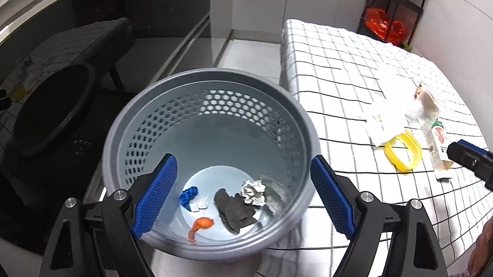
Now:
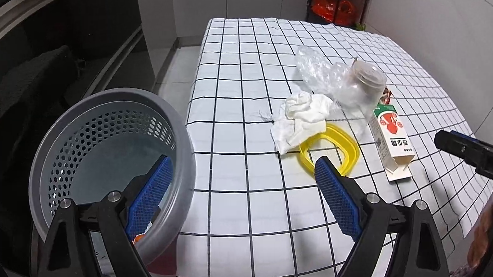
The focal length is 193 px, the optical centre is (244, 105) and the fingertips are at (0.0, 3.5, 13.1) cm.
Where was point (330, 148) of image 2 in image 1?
[402, 148]
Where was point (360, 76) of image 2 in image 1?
[429, 97]
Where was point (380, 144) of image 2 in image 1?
[432, 150]
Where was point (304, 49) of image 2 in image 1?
[375, 63]
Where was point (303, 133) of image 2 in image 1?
[388, 133]
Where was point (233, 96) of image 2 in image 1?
[333, 95]
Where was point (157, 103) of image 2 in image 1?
[278, 90]
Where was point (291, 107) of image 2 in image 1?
[378, 111]
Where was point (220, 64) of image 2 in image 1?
[314, 64]
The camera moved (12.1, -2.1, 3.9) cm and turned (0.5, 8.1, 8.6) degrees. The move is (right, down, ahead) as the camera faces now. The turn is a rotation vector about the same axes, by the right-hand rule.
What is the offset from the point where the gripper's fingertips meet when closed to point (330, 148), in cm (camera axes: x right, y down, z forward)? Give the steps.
Same point in image 1: (402, 148)
Lens distortion: too large to triangulate
Depth by eye ≈ 22.6 cm
Right of the camera ≈ 11.1 cm
Down from the camera ≈ 5.6 cm
From the fingertips = (right, down, depth) − fingertips = (11.1, 5.6, 22.6) − (0.0, 3.5, 13.1) = (11.1, 2.1, 9.5) cm
Would the fingertips close on that exact spot? no
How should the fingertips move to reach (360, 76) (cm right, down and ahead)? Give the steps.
Same point in image 1: (429, 97)
Lens distortion: too large to triangulate
Depth by eye ≈ 18.6 cm
Right of the camera ≈ 12.9 cm
Down from the camera ≈ -3.2 cm
From the fingertips = (right, down, depth) − fingertips = (12.9, -3.2, 18.6) − (0.0, 3.5, 13.1) = (12.9, -6.7, 5.5) cm
Would the fingertips close on that exact spot? no
